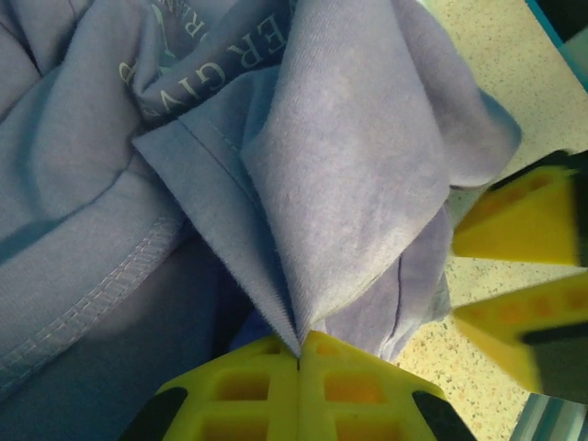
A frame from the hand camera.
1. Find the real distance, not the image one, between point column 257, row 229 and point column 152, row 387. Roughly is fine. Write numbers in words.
six centimetres
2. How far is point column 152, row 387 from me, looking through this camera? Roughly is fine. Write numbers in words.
ten centimetres
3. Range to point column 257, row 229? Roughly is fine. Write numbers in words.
nine centimetres
